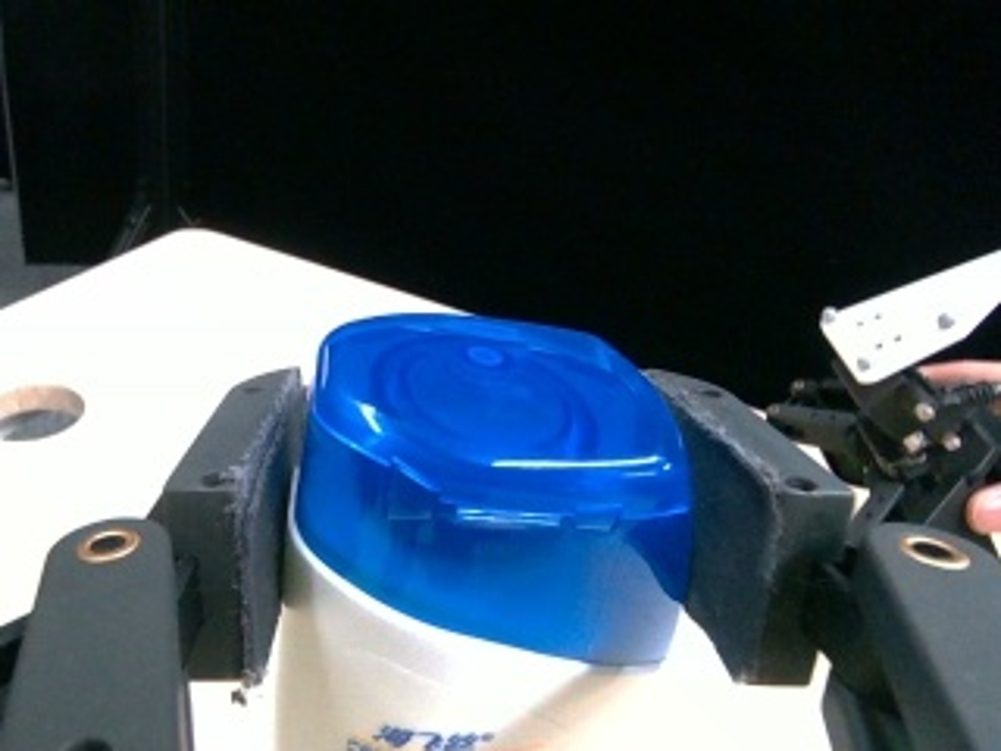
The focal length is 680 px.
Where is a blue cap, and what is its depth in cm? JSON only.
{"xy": [492, 483], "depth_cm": 7.3}
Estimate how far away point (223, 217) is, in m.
1.415
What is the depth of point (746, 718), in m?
0.263
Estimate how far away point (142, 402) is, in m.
0.354
